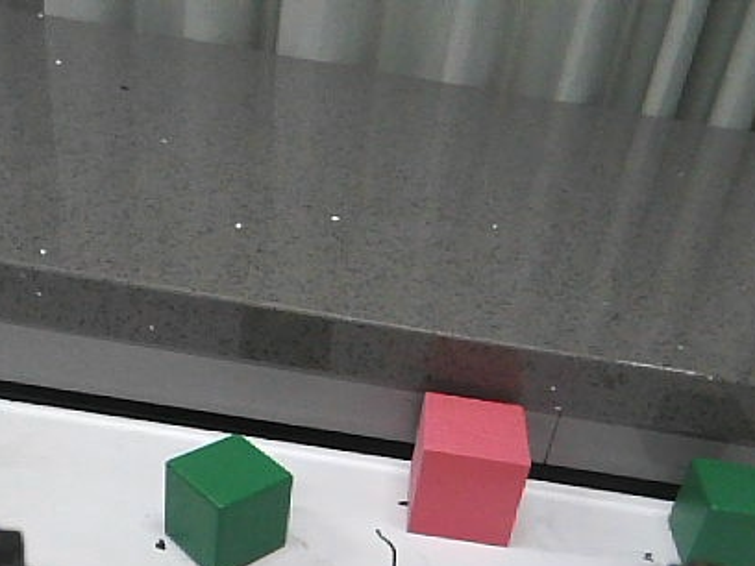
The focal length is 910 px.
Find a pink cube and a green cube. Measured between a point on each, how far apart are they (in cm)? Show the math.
Pink cube: pixel (470, 463), depth ≈ 49.0 cm
Green cube: pixel (228, 494), depth ≈ 45.2 cm
Gap in the image plane ≈ 12.6 cm
Depth gap = 49.0 − 45.2 = 3.8 cm
Distance = √(gap in the image plane² + depth gap²) = √(12.6² + 3.8²) = 13.2 cm
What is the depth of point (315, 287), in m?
0.556
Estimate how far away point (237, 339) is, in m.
0.544
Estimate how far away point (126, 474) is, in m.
0.530
